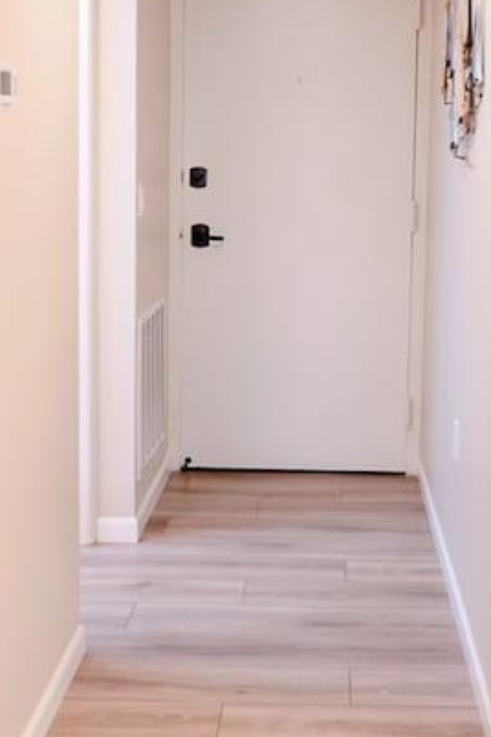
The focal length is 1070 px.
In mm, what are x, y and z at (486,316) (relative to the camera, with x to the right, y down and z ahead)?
(630, -138, 2770)

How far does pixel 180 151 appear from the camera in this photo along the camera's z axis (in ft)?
14.8

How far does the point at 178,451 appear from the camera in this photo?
4.75m

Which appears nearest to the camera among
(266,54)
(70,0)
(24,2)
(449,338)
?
(24,2)

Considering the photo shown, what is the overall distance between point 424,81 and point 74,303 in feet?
6.97

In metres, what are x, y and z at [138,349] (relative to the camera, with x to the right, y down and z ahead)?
(-0.37, -0.08, 3.84)

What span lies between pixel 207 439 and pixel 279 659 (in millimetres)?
1732

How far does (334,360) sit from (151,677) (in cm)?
194

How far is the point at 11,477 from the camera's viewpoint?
2.37 m

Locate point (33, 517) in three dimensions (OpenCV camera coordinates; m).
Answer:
(-0.48, 0.34, 2.57)

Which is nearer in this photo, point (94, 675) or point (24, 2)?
point (24, 2)

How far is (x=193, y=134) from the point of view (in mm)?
4489

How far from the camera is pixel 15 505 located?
7.90ft

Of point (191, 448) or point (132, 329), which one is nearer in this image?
point (132, 329)

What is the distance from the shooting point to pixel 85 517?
3.89 meters

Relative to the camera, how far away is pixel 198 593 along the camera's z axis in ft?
11.5

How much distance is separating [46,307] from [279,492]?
2.09m

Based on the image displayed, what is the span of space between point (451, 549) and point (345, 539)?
1.81ft

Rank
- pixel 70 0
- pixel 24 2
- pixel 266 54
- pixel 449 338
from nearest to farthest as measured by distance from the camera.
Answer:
pixel 24 2 < pixel 70 0 < pixel 449 338 < pixel 266 54

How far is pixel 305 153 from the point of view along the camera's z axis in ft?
14.6

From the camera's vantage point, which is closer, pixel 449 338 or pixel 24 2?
pixel 24 2

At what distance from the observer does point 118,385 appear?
381 centimetres

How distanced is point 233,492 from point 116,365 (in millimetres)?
949
